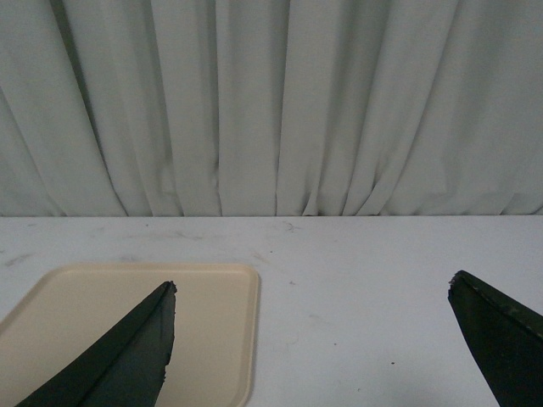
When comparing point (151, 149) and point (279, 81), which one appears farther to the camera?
point (151, 149)

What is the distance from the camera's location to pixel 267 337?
0.388 m

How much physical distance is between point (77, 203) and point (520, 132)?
73.8cm

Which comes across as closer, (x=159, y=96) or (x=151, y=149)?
(x=159, y=96)

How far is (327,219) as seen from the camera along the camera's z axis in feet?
1.998

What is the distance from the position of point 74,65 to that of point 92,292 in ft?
1.043

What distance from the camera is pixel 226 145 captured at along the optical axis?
1.700ft

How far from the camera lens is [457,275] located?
0.095m

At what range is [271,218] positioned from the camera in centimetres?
61.0

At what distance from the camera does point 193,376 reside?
1.131 feet

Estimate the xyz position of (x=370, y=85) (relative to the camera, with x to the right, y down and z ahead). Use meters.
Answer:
(0.140, -0.175, 0.480)

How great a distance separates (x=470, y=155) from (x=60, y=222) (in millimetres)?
711

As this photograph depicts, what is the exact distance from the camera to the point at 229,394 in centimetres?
32.8

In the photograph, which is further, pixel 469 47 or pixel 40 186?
pixel 40 186

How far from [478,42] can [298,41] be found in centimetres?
24.1

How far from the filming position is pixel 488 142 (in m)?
0.519

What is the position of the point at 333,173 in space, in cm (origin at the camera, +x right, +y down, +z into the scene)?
(10.1, -5.6, 55.4)

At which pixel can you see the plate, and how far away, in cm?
(93, 313), 42.1 cm
